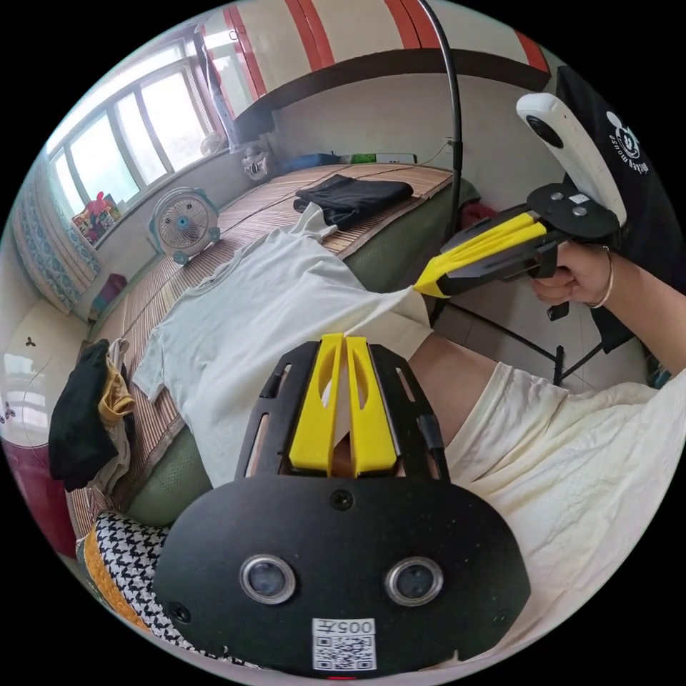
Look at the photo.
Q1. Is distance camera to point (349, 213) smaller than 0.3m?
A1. no

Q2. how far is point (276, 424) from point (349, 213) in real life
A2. approx 0.690m

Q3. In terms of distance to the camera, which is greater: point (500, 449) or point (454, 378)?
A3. Point (454, 378), by depth.

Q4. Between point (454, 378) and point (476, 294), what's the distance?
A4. The distance is about 1.141m.

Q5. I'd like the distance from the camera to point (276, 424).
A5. It's roughly 0.071m from the lens.

